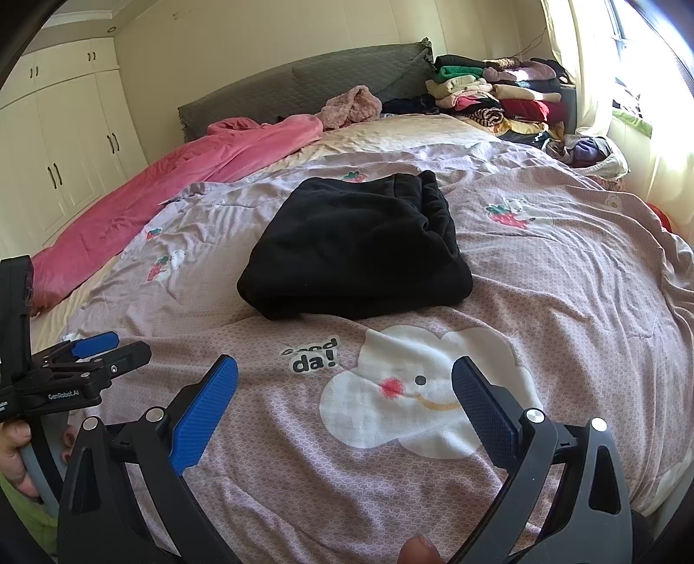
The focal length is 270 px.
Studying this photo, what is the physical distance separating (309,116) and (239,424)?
1429 millimetres

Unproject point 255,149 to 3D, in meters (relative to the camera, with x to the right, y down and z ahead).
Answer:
(-0.350, -0.534, 0.907)

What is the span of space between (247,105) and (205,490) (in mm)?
2341

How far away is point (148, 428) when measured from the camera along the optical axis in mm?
54

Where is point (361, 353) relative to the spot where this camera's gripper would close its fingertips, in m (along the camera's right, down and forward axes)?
(0.011, 0.013, 0.057)

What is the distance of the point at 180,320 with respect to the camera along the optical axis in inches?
10.70

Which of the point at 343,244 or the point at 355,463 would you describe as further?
the point at 343,244

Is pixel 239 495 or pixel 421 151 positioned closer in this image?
pixel 239 495

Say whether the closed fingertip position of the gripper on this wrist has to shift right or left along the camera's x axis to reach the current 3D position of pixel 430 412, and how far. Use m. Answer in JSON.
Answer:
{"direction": "right", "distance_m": 0.052}

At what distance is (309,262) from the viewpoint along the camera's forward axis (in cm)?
21.9

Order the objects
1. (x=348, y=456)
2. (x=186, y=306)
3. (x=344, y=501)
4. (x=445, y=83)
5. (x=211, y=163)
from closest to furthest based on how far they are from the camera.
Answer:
(x=344, y=501), (x=348, y=456), (x=186, y=306), (x=211, y=163), (x=445, y=83)

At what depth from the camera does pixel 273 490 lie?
0.412ft

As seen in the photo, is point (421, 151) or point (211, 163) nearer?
point (421, 151)

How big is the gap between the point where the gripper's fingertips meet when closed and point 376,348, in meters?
0.062

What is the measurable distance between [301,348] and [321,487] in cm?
10.8

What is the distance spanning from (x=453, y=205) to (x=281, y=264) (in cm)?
25.2

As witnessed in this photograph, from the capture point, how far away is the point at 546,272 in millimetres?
195

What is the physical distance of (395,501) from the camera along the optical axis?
11.1 cm

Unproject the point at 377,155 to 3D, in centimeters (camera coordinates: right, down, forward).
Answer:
(7.6, -30.3, 57.0)

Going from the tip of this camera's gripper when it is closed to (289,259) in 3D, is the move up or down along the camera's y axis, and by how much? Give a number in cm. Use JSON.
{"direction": "up", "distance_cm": 5.8}

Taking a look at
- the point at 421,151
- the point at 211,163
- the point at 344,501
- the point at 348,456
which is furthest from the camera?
the point at 211,163

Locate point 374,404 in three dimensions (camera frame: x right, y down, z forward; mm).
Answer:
(19, 76, 159)

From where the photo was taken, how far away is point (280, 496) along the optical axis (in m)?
0.122

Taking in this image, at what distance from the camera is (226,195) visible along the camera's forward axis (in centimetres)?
56.9

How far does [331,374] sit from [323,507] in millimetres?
93

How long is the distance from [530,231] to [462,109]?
1493mm

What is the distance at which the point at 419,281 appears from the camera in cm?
19.8
